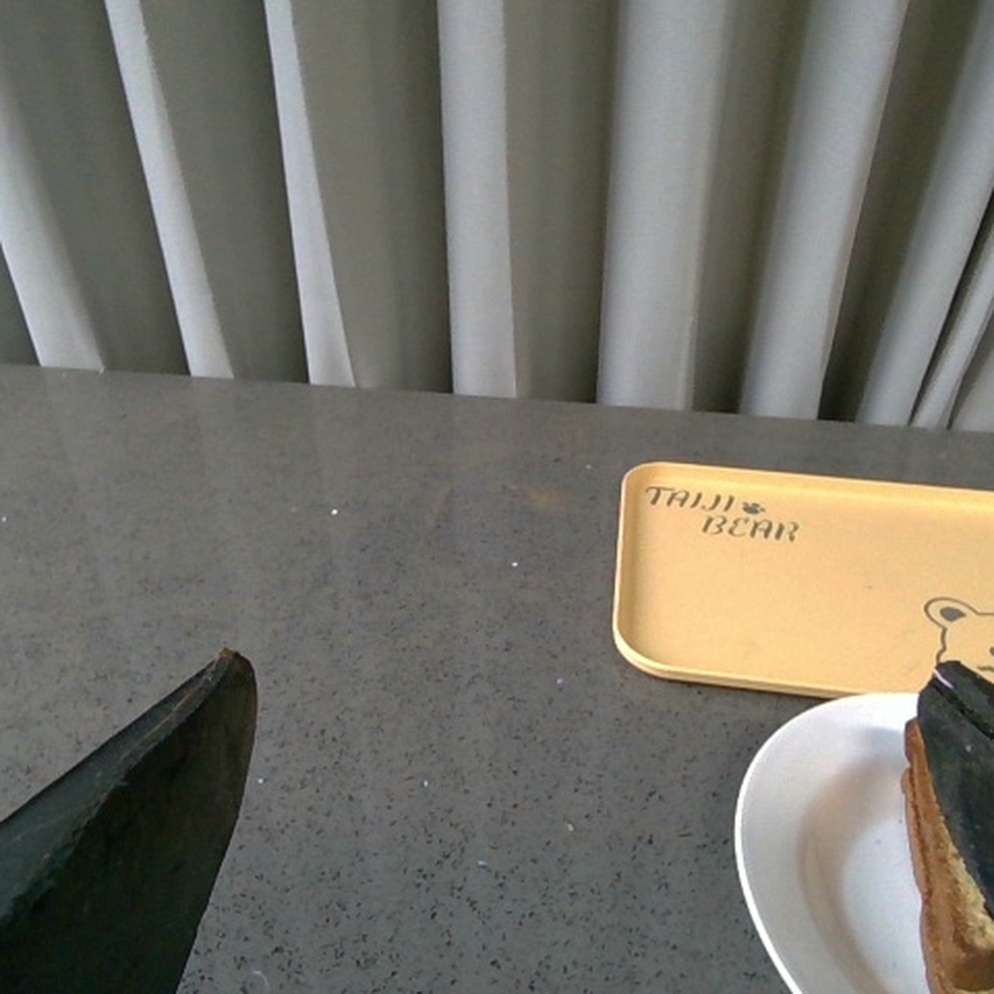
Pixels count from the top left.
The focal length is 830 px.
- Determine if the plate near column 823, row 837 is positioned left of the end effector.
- no
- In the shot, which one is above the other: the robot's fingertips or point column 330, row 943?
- In the shot, the robot's fingertips are above point column 330, row 943.
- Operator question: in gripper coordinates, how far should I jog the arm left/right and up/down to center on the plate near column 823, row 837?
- The in-plane displacement from the gripper axis to the plate near column 823, row 837 amounts to 12.7 centimeters right and 22.9 centimeters down.
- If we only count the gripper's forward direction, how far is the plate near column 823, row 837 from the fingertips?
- Measured along the approach axis, the fingertips are short of the plate near column 823, row 837 by 15.6 centimeters.
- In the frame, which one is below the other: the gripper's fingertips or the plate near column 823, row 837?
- In the frame, the plate near column 823, row 837 is below the gripper's fingertips.
